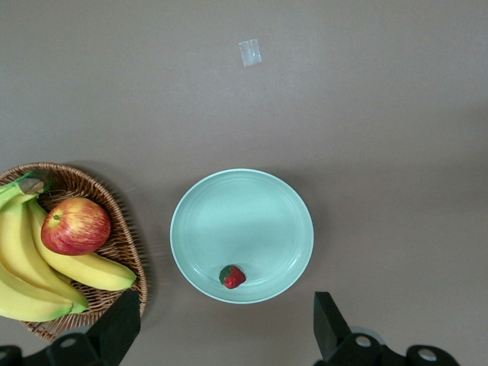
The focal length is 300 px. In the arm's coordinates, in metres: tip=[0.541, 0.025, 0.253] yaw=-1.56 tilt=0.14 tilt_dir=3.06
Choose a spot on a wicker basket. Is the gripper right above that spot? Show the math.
Wicker basket: pixel (72, 182)
Where the gripper would land: (241, 189)
Error right in the image ≈ -0.229 m
Error up in the image ≈ 0.016 m
Image right, in the arm's axes = (cos(yaw), sin(yaw)) = (cos(-1.56), sin(-1.56)) = (0.011, -1.000)
Image up, in the arm's axes = (-sin(yaw), cos(yaw)) = (1.000, 0.011)
Move = error right × image right + error up × image up = -0.229 × (0.011, -1.000) + 0.016 × (1.000, 0.011) = (0.013, 0.229) m
Goal = tip + move = (0.541, 0.025) + (0.013, 0.229) = (0.554, 0.254) m
Distance to move = √(0.013² + 0.229²) = 0.229 m
Lined up (within 0.02 m)? 0.229 ≥ 0.02, so no
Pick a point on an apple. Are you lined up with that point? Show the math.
Apple: pixel (75, 229)
Where the gripper would land: (241, 189)
Error right in the image ≈ -0.197 m
Error up in the image ≈ -0.028 m
Image right, in the arm's axes = (cos(yaw), sin(yaw)) = (cos(-1.56), sin(-1.56)) = (0.011, -1.000)
Image up, in the arm's axes = (-sin(yaw), cos(yaw)) = (1.000, 0.011)
Move = error right × image right + error up × image up = -0.197 × (0.011, -1.000) + (-0.028) × (1.000, 0.011) = (-0.030, 0.197) m
Goal = tip + move = (0.541, 0.025) + (-0.030, 0.197) = (0.511, 0.222) m
Distance to move = √((-0.030)² + 0.197²) = 0.199 m
Lined up (within 0.02 m)? 0.199 ≥ 0.02, so no
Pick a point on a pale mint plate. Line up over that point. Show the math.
Pale mint plate: pixel (241, 217)
Where the gripper would land: (241, 189)
Error right in the image ≈ 0.000 m
Error up in the image ≈ -0.042 m
Image right, in the arm's axes = (cos(yaw), sin(yaw)) = (cos(-1.56), sin(-1.56)) = (0.011, -1.000)
Image up, in the arm's axes = (-sin(yaw), cos(yaw)) = (1.000, 0.011)
Move = error right × image right + error up × image up = 0.000 × (0.011, -1.000) + (-0.042) × (1.000, 0.011) = (-0.042, 0.000) m
Goal = tip + move = (0.541, 0.025) + (-0.042, 0.000) = (0.499, 0.025) m
Distance to move = √((-0.042)² + 0.000²) = 0.042 m
Already lined up (within 0.02 m)? 0.042 ≥ 0.02, so no
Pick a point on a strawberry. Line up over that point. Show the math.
Strawberry: pixel (231, 276)
Where the gripper would land: (241, 189)
Error right in the image ≈ -0.016 m
Error up in the image ≈ -0.119 m
Image right, in the arm's axes = (cos(yaw), sin(yaw)) = (cos(-1.56), sin(-1.56)) = (0.011, -1.000)
Image up, in the arm's axes = (-sin(yaw), cos(yaw)) = (1.000, 0.011)
Move = error right × image right + error up × image up = -0.016 × (0.011, -1.000) + (-0.119) × (1.000, 0.011) = (-0.119, 0.015) m
Goal = tip + move = (0.541, 0.025) + (-0.119, 0.015) = (0.422, 0.040) m
Distance to move = √((-0.119)² + 0.015²) = 0.120 m
Already lined up (within 0.02 m)? 0.120 ≥ 0.02, so no
